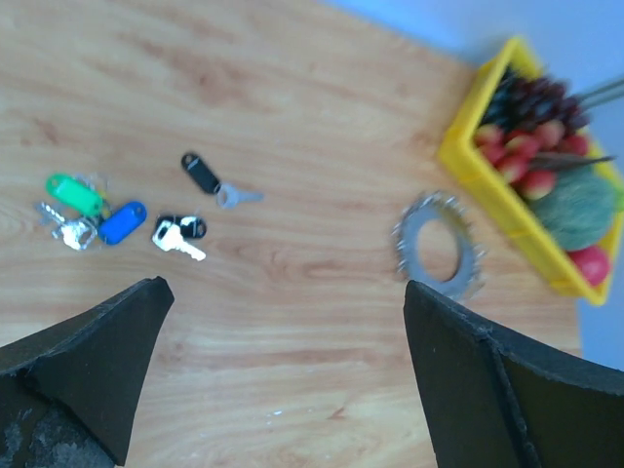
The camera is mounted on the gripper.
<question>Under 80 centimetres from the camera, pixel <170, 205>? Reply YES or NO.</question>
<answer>YES</answer>
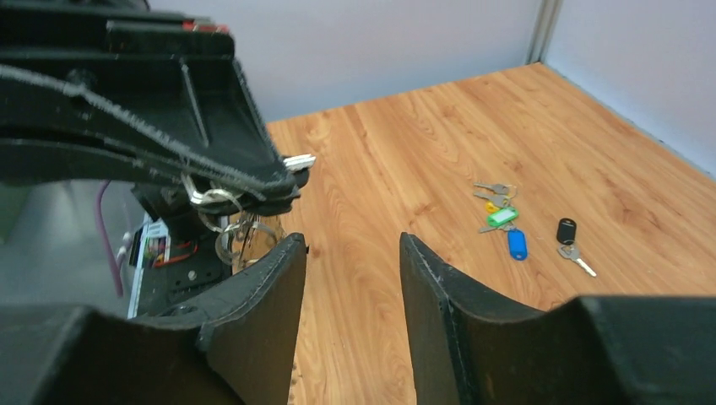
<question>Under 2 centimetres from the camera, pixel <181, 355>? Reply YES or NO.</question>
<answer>NO</answer>
